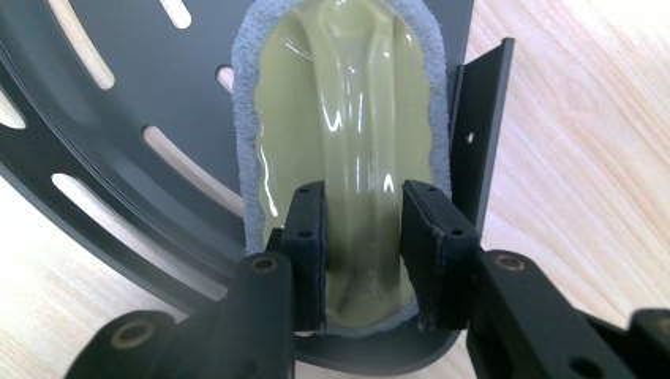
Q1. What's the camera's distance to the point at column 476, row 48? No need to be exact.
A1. 15 centimeters.

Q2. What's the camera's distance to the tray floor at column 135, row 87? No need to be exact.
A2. 14 centimeters.

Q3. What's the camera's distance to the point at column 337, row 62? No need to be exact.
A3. 9 centimeters.

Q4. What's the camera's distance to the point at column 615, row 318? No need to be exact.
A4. 17 centimeters.

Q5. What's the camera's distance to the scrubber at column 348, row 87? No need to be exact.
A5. 9 centimeters.

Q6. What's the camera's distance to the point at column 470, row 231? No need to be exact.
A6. 7 centimeters.

